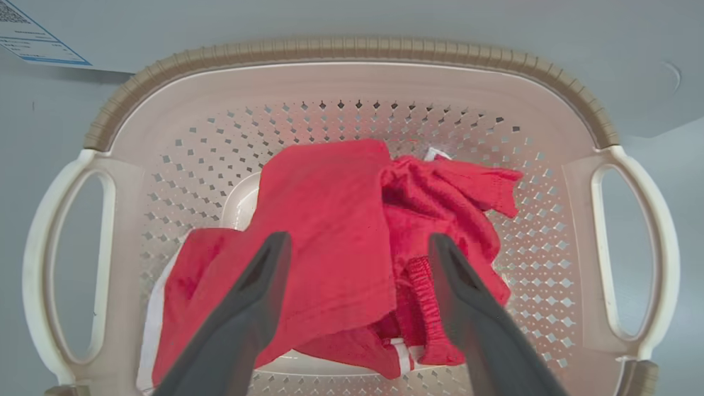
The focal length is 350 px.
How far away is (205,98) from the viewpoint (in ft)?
0.689

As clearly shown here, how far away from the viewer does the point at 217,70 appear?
194mm

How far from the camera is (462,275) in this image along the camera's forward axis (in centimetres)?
8.6

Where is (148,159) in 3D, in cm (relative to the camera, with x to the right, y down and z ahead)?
(-12.4, -2.3, 21.4)

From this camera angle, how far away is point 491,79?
0.196 m

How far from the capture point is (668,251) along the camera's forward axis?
129mm

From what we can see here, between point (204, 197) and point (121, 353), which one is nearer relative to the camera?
point (121, 353)

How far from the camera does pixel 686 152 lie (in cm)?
38.9

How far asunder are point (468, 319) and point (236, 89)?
0.616ft

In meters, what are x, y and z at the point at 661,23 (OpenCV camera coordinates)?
(0.182, -0.104, 0.191)

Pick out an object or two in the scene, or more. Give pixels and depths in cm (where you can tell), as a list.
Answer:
- small cream plastic basket (352,50): 19.2 cm
- bright red fabric clothes (330,220)

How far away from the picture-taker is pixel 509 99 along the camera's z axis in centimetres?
20.3

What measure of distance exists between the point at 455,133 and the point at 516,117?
47mm

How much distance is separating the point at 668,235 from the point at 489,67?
0.119m

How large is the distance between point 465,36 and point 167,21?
0.596 ft

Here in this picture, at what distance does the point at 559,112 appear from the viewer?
0.187 metres
